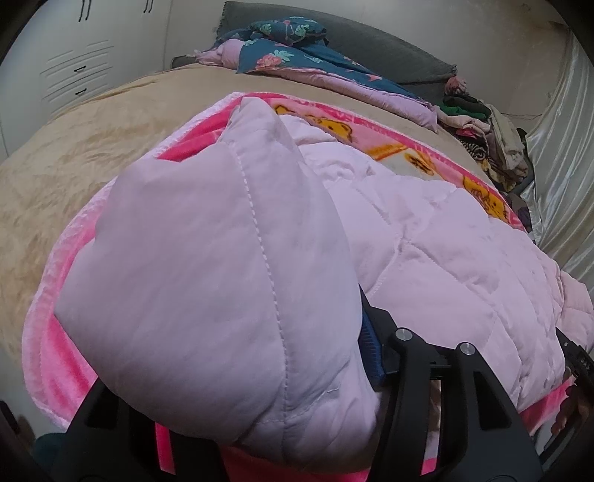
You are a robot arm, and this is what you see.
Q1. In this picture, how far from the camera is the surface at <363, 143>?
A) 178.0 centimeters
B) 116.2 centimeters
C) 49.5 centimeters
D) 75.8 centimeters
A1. C)

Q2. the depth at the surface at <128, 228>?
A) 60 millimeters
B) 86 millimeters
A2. A)

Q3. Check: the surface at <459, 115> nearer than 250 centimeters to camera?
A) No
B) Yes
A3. B)

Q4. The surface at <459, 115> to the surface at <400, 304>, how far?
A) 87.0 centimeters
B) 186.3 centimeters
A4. B)

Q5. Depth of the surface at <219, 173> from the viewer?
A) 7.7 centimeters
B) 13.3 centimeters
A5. A)

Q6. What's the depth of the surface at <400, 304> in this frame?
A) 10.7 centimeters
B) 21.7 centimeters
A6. A)

